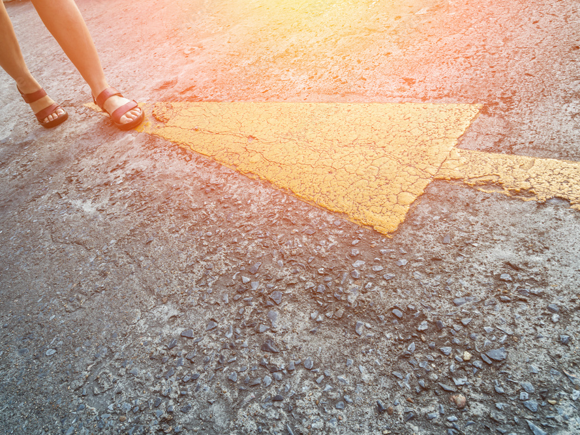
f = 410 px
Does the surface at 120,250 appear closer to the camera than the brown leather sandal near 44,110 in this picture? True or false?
True
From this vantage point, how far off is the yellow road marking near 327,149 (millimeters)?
1205 mm.
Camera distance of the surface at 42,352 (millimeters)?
The surface at 42,352 sits about 936 mm away.
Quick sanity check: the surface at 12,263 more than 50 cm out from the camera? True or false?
True
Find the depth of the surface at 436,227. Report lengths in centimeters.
Estimated at 97.5 cm.
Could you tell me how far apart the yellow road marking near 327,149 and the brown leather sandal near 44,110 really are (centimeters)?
~115.5 cm
